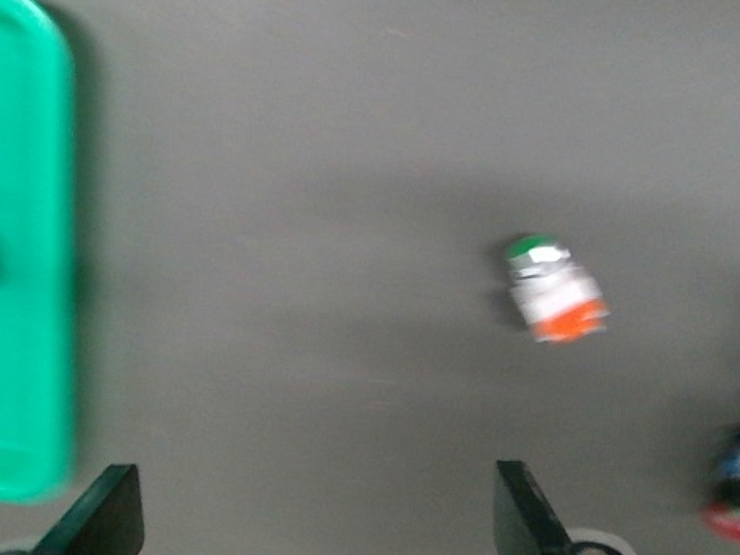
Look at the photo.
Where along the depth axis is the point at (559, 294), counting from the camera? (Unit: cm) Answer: 36.7 centimetres
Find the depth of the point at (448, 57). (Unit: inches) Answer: 13.5 inches
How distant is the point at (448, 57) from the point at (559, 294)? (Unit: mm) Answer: 154 millimetres
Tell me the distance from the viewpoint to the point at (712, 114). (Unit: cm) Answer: 35.7 centimetres
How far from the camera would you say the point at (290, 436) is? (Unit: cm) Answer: 43.0 centimetres
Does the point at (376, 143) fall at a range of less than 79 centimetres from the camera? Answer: Yes
